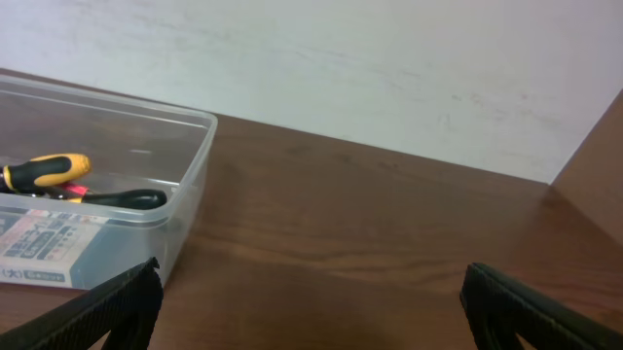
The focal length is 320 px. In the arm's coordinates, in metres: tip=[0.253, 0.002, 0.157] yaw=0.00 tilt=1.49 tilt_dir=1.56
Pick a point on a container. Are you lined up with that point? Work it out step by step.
Container: pixel (72, 243)
Going straight down, the gripper lands: below the image
Offset right in the image ≈ -0.176 m
Offset up in the image ≈ 0.133 m
Image right, in the arm's axes = (cos(yaw), sin(yaw)) = (cos(0.00), sin(0.00)) = (1.000, 0.000)
Image up, in the arm's axes = (-sin(yaw), cos(yaw)) = (0.000, 1.000)
Move = offset right * image right + offset up * image up = -0.176 * (1.000, 0.000) + 0.133 * (0.000, 1.000) = (-0.176, 0.133) m
New position = tip + move = (0.253, 0.002) + (-0.176, 0.133) = (0.077, 0.135) m
Distance to move = sqrt((-0.176)^2 + 0.133^2) = 0.221 m
Lined up (within 0.02 m)? 0.221 >= 0.02, so no
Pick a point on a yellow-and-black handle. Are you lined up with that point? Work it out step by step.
Yellow-and-black handle: pixel (49, 170)
Going straight down, the gripper lands: below the image
Offset right in the image ≈ -0.237 m
Offset up in the image ≈ 0.199 m
Image right, in the arm's axes = (cos(yaw), sin(yaw)) = (cos(0.00), sin(0.00)) = (1.000, 0.000)
Image up, in the arm's axes = (-sin(yaw), cos(yaw)) = (0.000, 1.000)
Move = offset right * image right + offset up * image up = -0.237 * (1.000, 0.000) + 0.199 * (0.000, 1.000) = (-0.237, 0.199) m
New position = tip + move = (0.253, 0.002) + (-0.237, 0.199) = (0.016, 0.201) m
Distance to move = sqrt((-0.237)^2 + 0.199^2) = 0.309 m
Lined up (within 0.02 m)? 0.309 >= 0.02, so no
